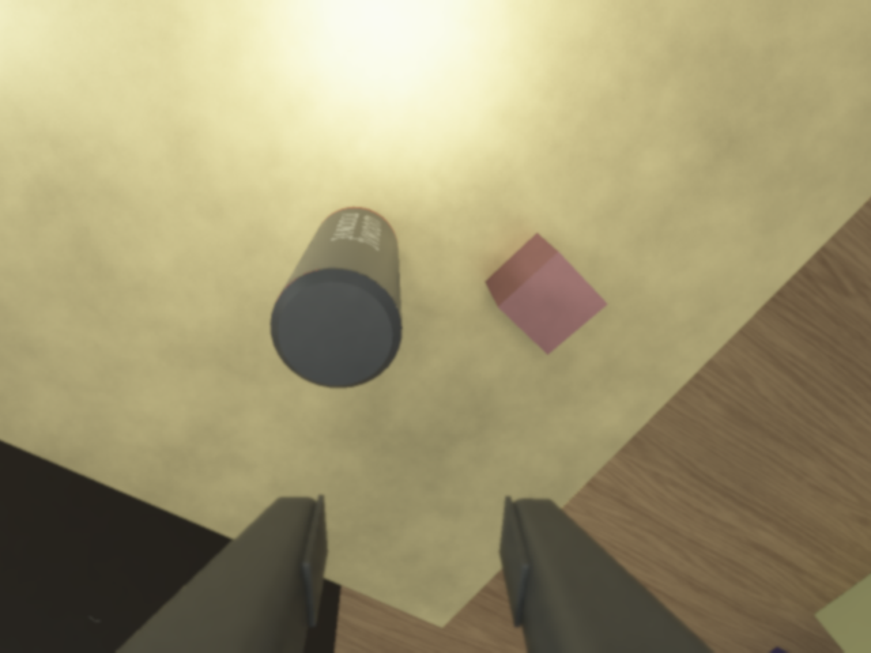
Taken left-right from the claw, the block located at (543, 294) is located 3.0 inches to the right.
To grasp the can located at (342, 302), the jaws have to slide left.
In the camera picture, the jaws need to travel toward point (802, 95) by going up.
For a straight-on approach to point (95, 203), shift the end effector 7.5 inches to the left and 0.4 inches up.
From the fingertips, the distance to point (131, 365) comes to 12.9 inches.
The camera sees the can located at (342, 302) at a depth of 7.6 inches.
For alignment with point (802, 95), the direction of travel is right.
